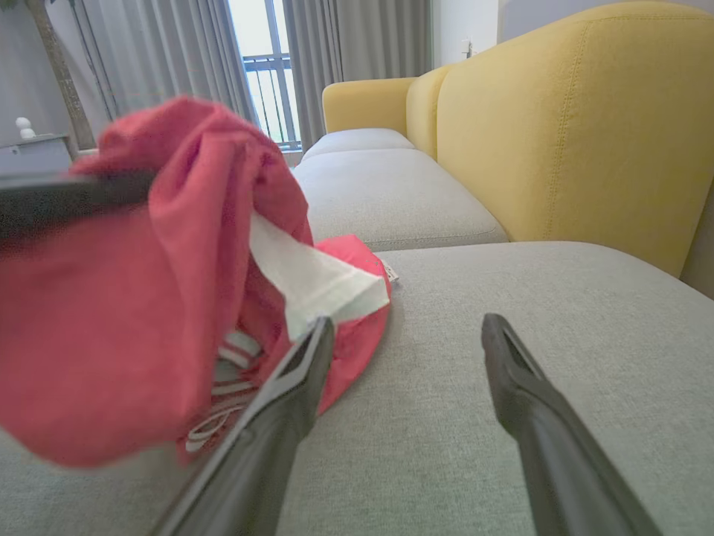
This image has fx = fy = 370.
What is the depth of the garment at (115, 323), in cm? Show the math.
Actual span ≈ 16.5 cm
Endpoints: (6, 430), (283, 161)
Span in the image = √((283 − 6)² + (430 − 161)²) = 386 px
Depth = focal length × actual span / span in the image = 370 × 16.5 / 386 = 15.8 cm
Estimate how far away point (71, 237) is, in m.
0.156
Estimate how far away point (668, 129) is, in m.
0.547
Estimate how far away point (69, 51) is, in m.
2.803
